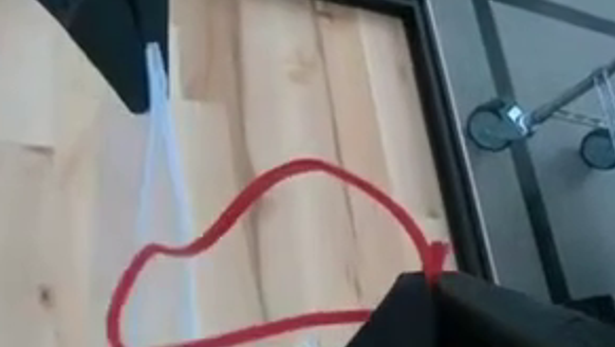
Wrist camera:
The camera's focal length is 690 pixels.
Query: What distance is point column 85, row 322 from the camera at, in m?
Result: 0.4 m.
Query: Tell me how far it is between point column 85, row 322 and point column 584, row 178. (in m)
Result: 1.7 m.
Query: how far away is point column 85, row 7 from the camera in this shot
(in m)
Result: 0.2 m.
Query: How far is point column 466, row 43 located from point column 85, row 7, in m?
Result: 1.8 m.
